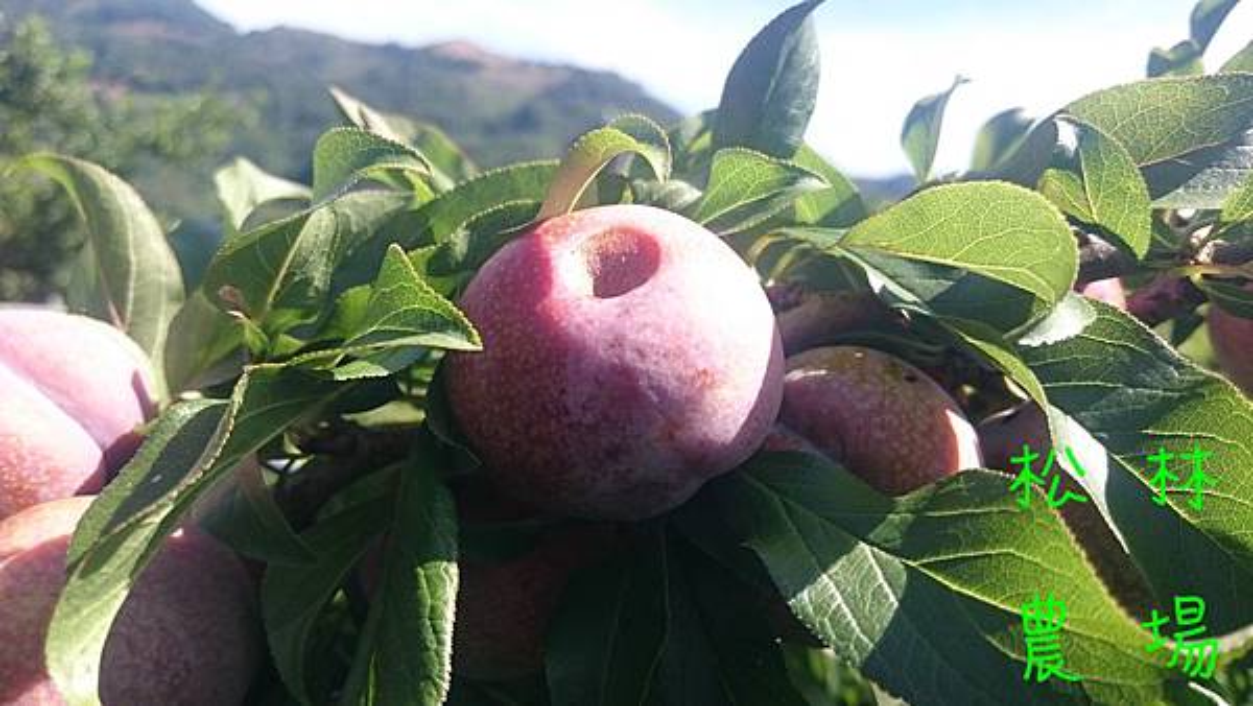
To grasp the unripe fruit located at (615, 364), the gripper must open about 5.4 centimeters.
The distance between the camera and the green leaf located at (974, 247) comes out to 31.1 centimeters.
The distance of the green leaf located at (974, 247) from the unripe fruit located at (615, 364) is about 6.8 centimeters.
